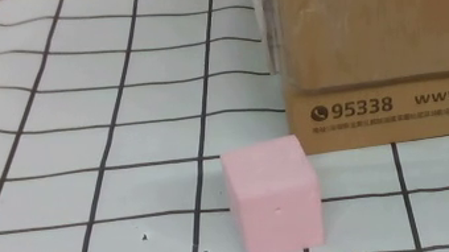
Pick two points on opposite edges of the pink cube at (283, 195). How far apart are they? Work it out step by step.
Physical size ≈ 3.7 cm
Endpoints: (233, 210), (319, 185)
Size in pixels = √((319 − 233)² + (210 − 185)²) = 90 px
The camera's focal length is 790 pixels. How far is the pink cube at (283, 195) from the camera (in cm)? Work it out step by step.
Depth = focal length × physical size / size in pixels = 790 × 3.7 / 90 = 32.5 cm
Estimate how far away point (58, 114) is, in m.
0.44
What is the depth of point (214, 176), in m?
0.39
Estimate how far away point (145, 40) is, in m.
0.50
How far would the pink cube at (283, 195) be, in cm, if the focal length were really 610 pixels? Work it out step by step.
Depth = focal length × physical size / size in pixels = 610 × 3.7 / 90 = 25.1 cm
